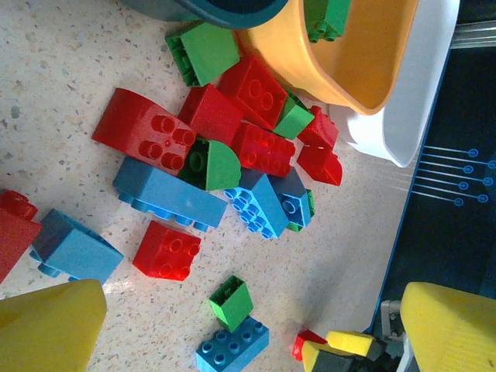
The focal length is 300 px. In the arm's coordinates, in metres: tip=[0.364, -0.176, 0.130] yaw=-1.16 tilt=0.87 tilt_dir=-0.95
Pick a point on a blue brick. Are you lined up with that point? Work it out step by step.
Blue brick: pixel (145, 187)
Where the gripper would land if lowered straight down: (93, 204)
Error right in the image ≈ 0.015 m
Error up in the image ≈ 0.013 m
Image right, in the arm's axes = (cos(yaw), sin(yaw)) = (cos(-1.16), sin(-1.16)) = (0.399, -0.917)
Image up, in the arm's axes = (-sin(yaw), cos(yaw)) = (0.917, 0.399)
Move = error right · image right + error up · image up = 0.015 · (0.399, -0.917) + 0.013 · (0.917, 0.399) = (0.018, -0.009) m
Target = tip + move = (0.364, -0.176) + (0.018, -0.009) = (0.382, -0.185) m
Length of the move = √(0.018² + (-0.009)²) = 0.02012 m
Lined up (within 0.02 m)? 0.02012 ≥ 0.02, so no
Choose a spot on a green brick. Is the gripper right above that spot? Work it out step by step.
Green brick: pixel (204, 49)
Where the gripper would land if lowered straight down: (93, 204)
Error right in the image ≈ 0.070 m
Error up in the image ≈ 0.083 m
Image right, in the arm's axes = (cos(yaw), sin(yaw)) = (cos(-1.16), sin(-1.16)) = (0.399, -0.917)
Image up, in the arm's axes = (-sin(yaw), cos(yaw)) = (0.917, 0.399)
Move = error right · image right + error up · image up = 0.070 · (0.399, -0.917) + 0.083 · (0.917, 0.399) = (0.104, -0.031) m
Target = tip + move = (0.364, -0.176) + (0.104, -0.031) = (0.468, -0.207) m
Length of the move = √(0.104² + (-0.031)²) = 0.109 m
Lined up (within 0.02 m)? 0.109 ≥ 0.02, so no
